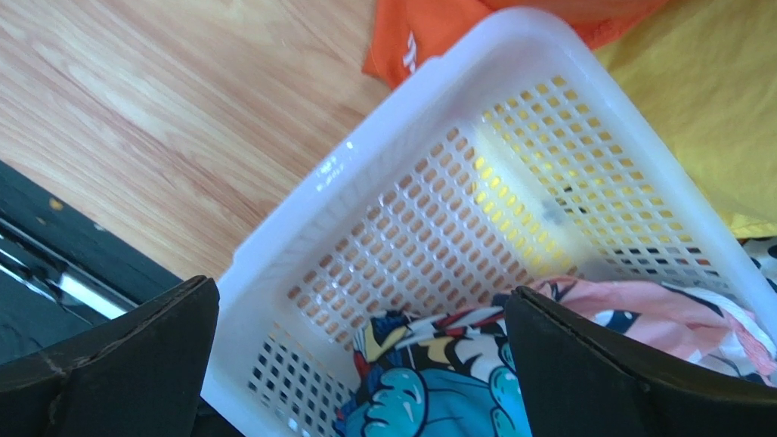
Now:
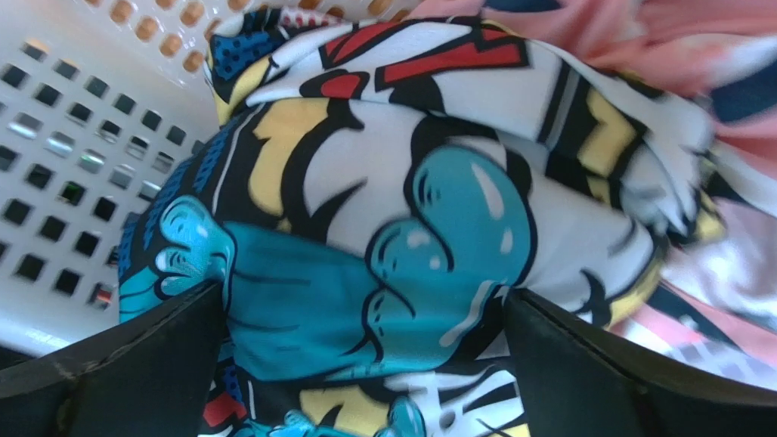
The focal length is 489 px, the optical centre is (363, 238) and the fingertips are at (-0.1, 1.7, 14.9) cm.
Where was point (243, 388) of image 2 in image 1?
out of view
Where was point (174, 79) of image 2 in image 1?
[332, 344]
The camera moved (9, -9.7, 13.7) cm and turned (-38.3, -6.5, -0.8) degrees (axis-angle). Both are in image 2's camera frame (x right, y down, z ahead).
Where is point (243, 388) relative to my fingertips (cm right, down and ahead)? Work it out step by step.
In image 1: out of view, so can't triangulate
Depth: about 13.2 cm
Right of the camera = (x - centre x) * depth / focal length = (243 - 363) * 13.2 / 489 = -3.2 cm
Down from the camera = (y - centre y) * depth / focal length = (388 - 238) * 13.2 / 489 = 4.0 cm
From the fingertips = (right, down, depth) - fingertips = (-3.2, 4.0, 13.2) - (-0.1, 1.7, 14.9) = (-3.1, 2.3, -1.7) cm
Would closing now pinch that exact spot? maybe
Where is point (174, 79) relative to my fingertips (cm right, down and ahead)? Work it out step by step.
In image 1: (332, 344)
Lens distortion: small
Corrected for the turn = (332, 344) rotated by (38.3, 6.5, 0.8) degrees = (390, -2)
Parallax in x = 390 - 174 = 216 px
Pixels from centre = 390 - 363 = 27 px
Depth = (focal length * move right - pixels from centre * move ahead) / parallax = (489 * 9 - 27 * 13.7) / 216 = (4401 - 369.9) / 216 = 4031.1 / 216 = 18.7 cm
Right of the camera = (x - centre x) * depth / focal length = (174 - 363) * 18.7 / 489 = -7.2 cm
Down from the camera = (y - centre y) * depth / focal length = (79 - 238) * 18.7 / 489 = -6.1 cm
From the fingertips = (right, down, depth) - fingertips = (-7.2, -6.1, 18.7) - (-0.1, 1.7, 14.9) = (-7.1, -7.8, 3.8) cm
Would closing now pinch that exact spot? no
